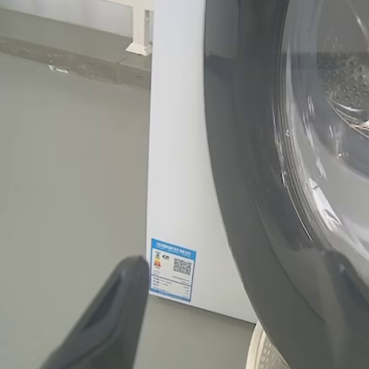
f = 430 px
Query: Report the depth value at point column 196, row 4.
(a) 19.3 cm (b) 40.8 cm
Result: (b) 40.8 cm
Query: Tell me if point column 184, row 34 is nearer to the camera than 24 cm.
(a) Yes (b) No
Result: (b) No
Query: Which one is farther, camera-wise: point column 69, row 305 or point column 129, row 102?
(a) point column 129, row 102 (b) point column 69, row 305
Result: (a) point column 129, row 102
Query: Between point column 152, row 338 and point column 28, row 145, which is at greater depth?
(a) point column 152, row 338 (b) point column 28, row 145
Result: (b) point column 28, row 145
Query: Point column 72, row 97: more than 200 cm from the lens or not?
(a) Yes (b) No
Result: (b) No
